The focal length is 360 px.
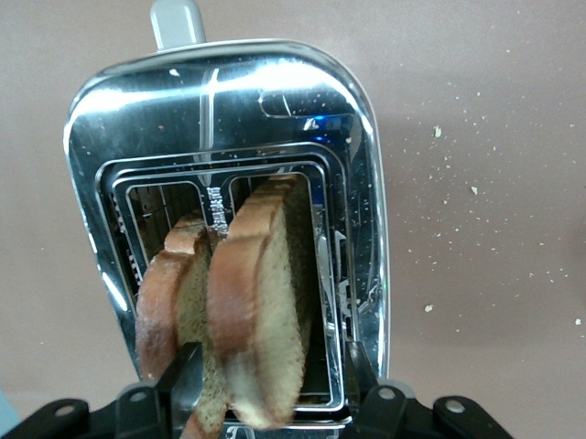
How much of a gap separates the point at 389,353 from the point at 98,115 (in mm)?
377

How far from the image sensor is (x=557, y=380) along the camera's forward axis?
15.61 inches

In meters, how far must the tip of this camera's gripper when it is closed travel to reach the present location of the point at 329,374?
0.049

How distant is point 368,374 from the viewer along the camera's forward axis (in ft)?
0.415

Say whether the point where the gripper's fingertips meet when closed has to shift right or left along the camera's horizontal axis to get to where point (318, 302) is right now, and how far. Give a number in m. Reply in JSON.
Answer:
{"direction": "right", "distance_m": 0.023}

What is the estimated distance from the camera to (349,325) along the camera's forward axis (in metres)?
0.182

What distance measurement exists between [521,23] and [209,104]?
27.3cm

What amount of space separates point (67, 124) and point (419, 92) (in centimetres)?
26.4

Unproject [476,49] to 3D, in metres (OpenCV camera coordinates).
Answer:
(0.148, -0.142, 0.288)

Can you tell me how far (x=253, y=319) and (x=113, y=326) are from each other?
38.9cm

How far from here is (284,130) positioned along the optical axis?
0.148 m

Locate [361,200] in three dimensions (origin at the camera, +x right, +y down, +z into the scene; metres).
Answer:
(0.029, -0.010, 0.157)

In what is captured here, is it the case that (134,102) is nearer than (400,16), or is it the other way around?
(134,102)

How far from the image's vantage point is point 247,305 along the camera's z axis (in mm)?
131

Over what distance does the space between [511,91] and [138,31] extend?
0.327 m

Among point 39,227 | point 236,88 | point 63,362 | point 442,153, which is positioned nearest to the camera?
point 236,88

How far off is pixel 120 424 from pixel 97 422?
1.8 centimetres

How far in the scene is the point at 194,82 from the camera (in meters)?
0.145

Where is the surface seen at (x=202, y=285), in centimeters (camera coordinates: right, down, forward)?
(-4.3, 2.9, 16.2)

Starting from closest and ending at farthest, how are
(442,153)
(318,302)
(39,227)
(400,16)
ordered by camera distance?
(318,302) < (400,16) < (442,153) < (39,227)

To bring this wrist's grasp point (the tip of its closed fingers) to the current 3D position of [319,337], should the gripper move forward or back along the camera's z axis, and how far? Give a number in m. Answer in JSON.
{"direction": "forward", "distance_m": 0.036}

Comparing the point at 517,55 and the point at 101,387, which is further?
the point at 101,387

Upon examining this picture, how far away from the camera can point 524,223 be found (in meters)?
0.335

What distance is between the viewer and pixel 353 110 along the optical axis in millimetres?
144

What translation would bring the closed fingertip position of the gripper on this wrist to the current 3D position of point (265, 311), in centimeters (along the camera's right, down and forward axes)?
(-0.2, -2.7, -2.3)

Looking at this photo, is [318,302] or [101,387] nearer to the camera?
[318,302]

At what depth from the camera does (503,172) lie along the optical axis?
0.320 m
